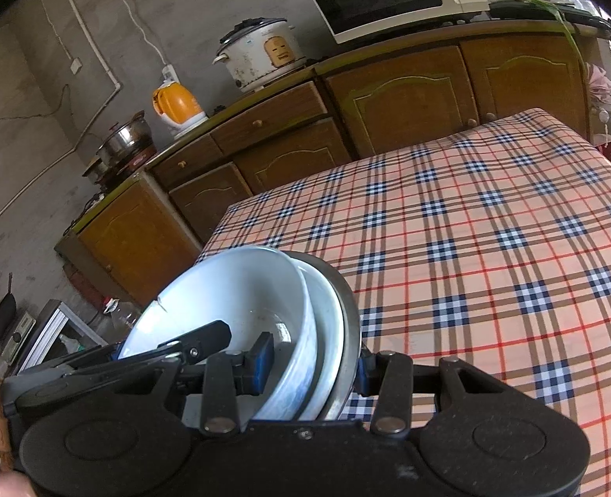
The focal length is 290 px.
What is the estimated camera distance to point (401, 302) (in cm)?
32.6

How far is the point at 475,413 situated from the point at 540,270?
306 millimetres

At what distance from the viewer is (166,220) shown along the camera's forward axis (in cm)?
113.1

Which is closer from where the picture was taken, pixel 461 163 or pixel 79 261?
pixel 461 163

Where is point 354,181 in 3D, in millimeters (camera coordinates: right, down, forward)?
(102, -138, 589)

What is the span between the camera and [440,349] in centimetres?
25.7

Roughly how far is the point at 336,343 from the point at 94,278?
1583 mm

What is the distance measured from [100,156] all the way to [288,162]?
0.96 meters

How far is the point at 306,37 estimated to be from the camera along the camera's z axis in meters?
0.97

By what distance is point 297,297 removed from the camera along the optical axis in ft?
0.44

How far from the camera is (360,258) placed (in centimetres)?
41.7

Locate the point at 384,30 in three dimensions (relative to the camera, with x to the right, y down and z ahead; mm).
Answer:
(211, -595, 610)

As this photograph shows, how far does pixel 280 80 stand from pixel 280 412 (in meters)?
0.81

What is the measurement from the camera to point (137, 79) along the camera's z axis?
4.032ft

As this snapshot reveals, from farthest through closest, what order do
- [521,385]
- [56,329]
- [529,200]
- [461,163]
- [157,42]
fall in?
1. [157,42]
2. [56,329]
3. [461,163]
4. [529,200]
5. [521,385]

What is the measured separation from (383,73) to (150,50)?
4.136 feet

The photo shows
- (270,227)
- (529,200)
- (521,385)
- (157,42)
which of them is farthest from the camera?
(157,42)

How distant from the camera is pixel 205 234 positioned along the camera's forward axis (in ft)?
3.96

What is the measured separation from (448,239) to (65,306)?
1544 millimetres

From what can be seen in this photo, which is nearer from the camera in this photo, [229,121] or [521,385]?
[521,385]

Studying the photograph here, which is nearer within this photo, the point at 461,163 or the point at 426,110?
the point at 461,163

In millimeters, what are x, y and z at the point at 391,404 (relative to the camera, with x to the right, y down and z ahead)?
(22, 39, 64)

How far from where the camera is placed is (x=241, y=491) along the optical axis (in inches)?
1.45
